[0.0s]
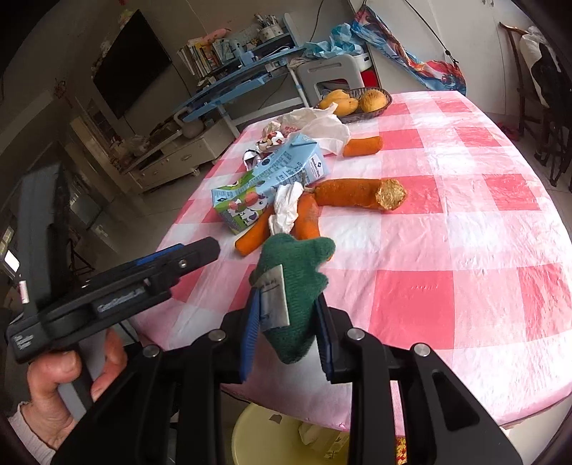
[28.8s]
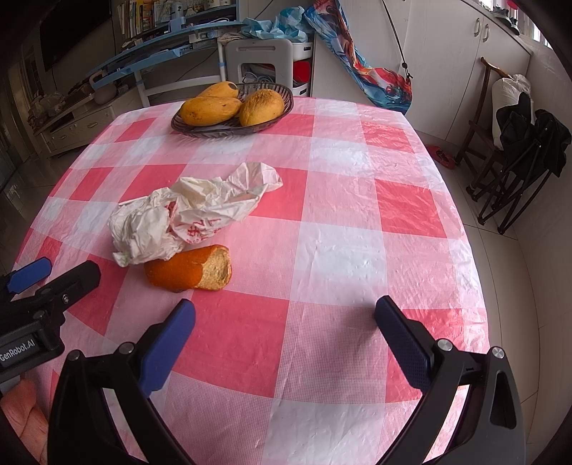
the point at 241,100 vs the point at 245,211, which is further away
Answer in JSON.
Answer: {"estimate": "point at 241,100"}
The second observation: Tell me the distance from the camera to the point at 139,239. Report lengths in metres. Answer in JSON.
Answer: {"estimate_m": 0.080}
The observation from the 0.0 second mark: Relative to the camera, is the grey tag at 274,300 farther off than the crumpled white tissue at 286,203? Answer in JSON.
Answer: {"estimate": false}
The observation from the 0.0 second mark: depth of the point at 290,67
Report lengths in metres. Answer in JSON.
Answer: {"estimate_m": 0.921}
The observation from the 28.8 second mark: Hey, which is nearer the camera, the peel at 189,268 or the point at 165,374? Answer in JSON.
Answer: {"estimate": "point at 165,374"}
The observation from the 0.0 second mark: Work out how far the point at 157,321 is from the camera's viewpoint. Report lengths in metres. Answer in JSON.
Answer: {"estimate_m": 0.195}
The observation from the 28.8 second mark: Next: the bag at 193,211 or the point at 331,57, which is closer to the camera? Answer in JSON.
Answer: {"estimate": "bag at 193,211"}
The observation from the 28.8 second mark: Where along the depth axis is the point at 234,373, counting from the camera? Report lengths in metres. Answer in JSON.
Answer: {"estimate_m": 0.093}
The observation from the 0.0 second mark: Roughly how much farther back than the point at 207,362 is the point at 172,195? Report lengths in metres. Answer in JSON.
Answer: {"estimate_m": 1.624}
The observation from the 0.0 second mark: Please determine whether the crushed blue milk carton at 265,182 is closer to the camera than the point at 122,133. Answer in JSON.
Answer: {"estimate": true}
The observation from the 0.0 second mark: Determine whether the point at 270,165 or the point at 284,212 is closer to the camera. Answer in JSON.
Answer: {"estimate": "point at 284,212"}
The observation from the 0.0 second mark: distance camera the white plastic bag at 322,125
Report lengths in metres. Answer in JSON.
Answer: {"estimate_m": 0.225}
